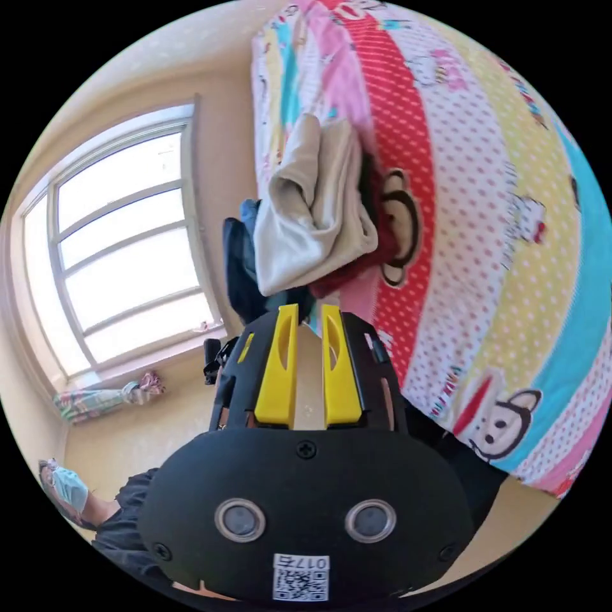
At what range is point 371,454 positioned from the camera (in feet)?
0.137

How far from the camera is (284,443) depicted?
4.5 centimetres

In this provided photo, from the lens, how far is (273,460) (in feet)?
0.135

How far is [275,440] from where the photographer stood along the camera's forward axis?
0.046 m

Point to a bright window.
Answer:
[127, 255]

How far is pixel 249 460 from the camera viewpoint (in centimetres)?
4.0

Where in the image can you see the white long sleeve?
[312,210]

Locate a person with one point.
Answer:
(71, 491)

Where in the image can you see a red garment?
(357,264)

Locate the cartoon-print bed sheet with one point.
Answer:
(484, 210)

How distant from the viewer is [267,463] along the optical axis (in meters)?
0.040
